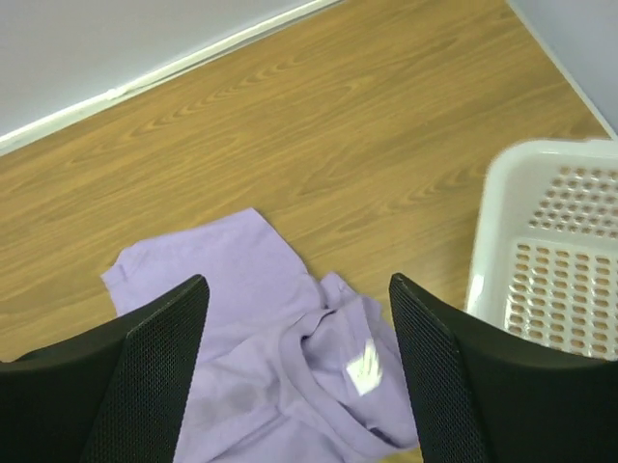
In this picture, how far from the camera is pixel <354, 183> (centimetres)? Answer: 41
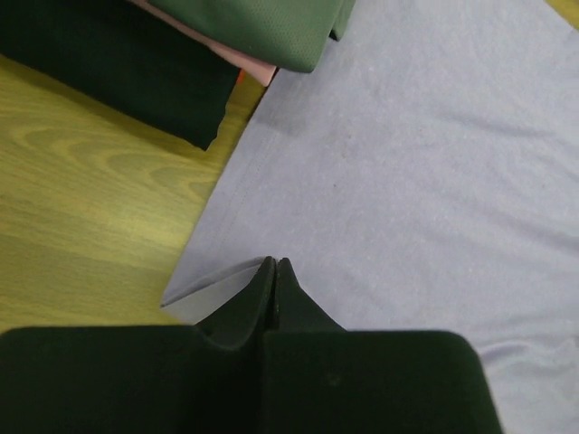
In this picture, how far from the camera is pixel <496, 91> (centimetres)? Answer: 30
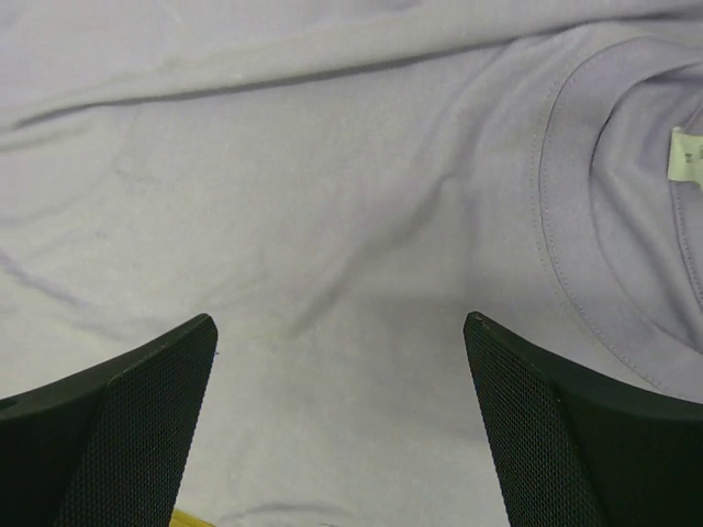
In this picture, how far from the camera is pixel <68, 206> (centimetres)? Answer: 30
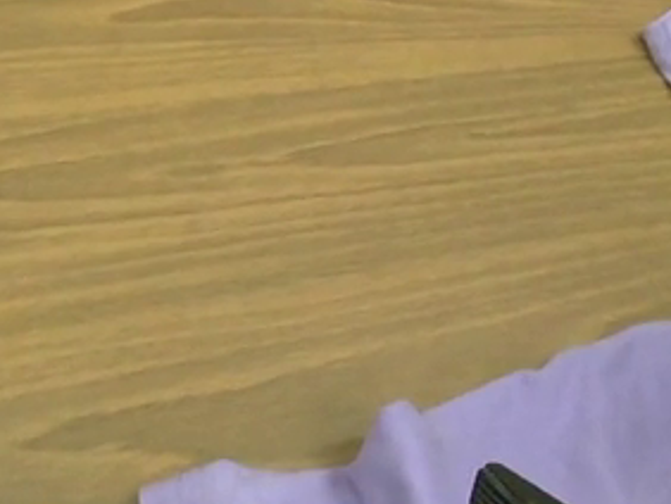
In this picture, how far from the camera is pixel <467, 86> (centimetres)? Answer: 38
